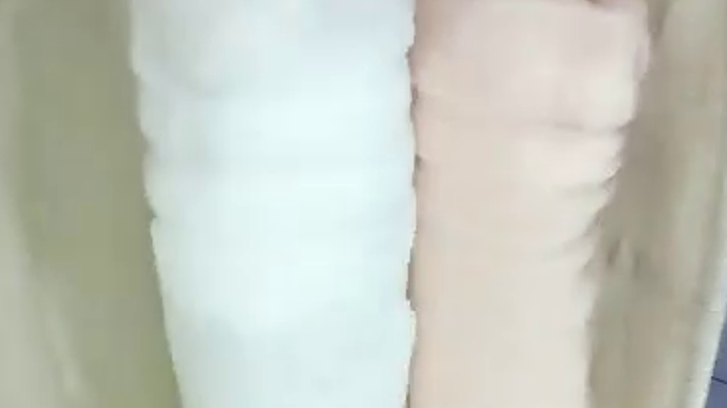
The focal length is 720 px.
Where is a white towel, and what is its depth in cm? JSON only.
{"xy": [268, 42], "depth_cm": 15.4}
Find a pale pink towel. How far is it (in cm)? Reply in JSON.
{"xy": [531, 38], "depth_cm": 17.9}
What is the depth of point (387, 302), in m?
0.202
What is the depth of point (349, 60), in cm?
16.1
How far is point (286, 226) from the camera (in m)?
0.177
